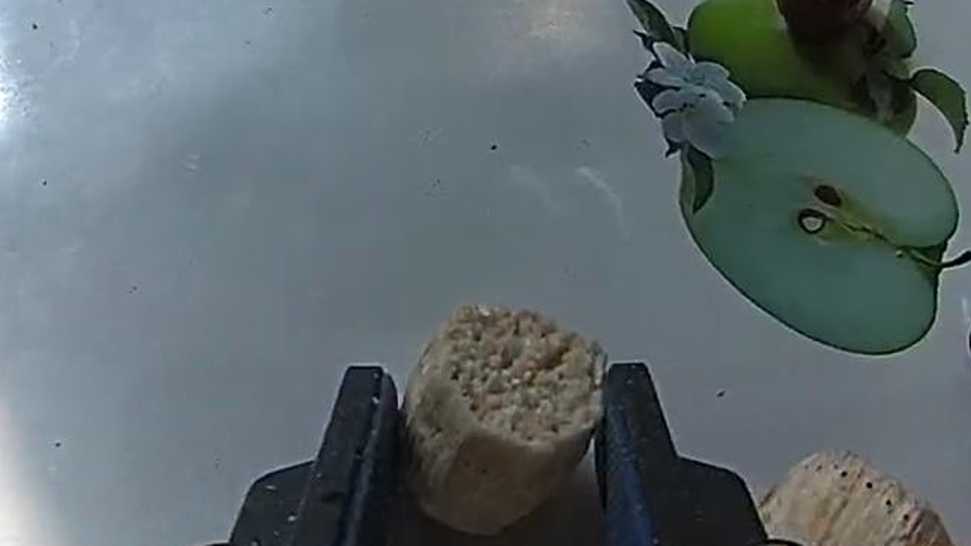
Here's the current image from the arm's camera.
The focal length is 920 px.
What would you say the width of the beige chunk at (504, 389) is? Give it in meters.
0.023

